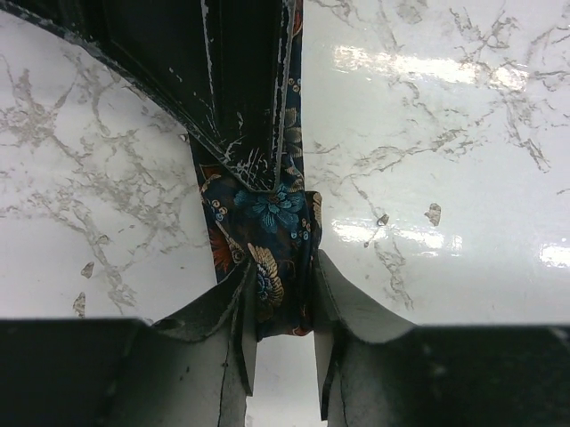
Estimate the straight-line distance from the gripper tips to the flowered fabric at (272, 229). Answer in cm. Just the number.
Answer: 2
